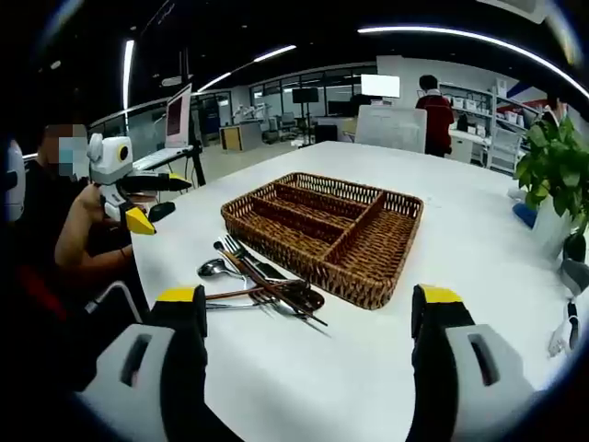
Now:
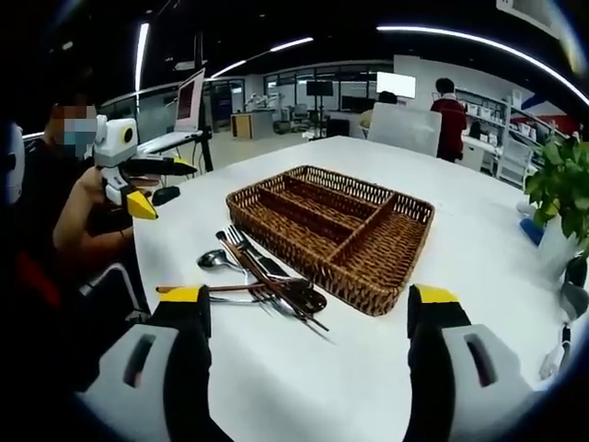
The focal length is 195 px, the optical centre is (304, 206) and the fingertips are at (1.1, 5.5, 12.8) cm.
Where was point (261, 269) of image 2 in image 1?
[259, 274]
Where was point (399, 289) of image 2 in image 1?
[393, 281]
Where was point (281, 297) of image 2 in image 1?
[280, 299]
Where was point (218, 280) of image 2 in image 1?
[218, 287]
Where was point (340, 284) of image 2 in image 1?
[335, 281]
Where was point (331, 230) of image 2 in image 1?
[324, 232]
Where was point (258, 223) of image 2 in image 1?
[253, 230]
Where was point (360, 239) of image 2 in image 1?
[352, 238]
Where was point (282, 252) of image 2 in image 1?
[278, 256]
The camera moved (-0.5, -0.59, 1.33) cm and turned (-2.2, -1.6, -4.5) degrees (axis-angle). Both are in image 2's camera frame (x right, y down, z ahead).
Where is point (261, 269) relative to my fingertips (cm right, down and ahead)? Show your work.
In image 1: (259, 274)
Lens distortion: small
Without the rotation = (259, 274) rotated by (2.2, 1.6, 4.5) degrees = (260, 262)
Disparity in y = 262 - 269 = -7 px, too small to triangulate
Estimated depth ~ 27.1 cm
Right of the camera ~ -6.4 cm
Down from the camera ~ 9.3 cm
From the fingertips = (right, down, depth) - fingertips = (-6.4, 9.3, 27.1) - (1.1, 5.5, 12.8) = (-7.5, 3.8, 14.3) cm
Between the fingers? no
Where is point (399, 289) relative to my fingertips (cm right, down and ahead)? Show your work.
In image 1: (393, 281)
Lens distortion: too large to triangulate
Estimated depth ~ 17.9 cm
Right of the camera ~ 10.3 cm
Down from the camera ~ 9.0 cm
From the fingertips = (right, down, depth) - fingertips = (10.3, 9.0, 17.9) - (1.1, 5.5, 12.8) = (9.2, 3.5, 5.1) cm
Between the fingers? no
